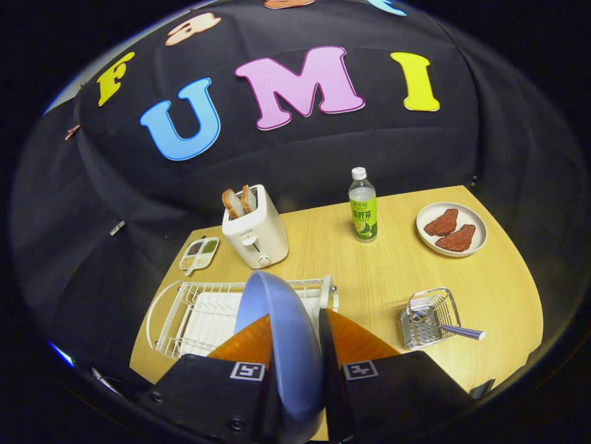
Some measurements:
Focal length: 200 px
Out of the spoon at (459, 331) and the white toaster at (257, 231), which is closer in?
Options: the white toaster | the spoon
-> the spoon
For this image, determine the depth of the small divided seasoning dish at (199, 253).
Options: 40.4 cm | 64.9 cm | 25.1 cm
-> 64.9 cm
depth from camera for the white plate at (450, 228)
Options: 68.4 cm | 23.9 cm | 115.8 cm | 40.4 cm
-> 40.4 cm
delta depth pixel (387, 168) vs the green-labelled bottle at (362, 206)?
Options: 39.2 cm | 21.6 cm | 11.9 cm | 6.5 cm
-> 21.6 cm
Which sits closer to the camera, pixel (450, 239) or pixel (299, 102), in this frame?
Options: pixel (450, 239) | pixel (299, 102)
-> pixel (450, 239)
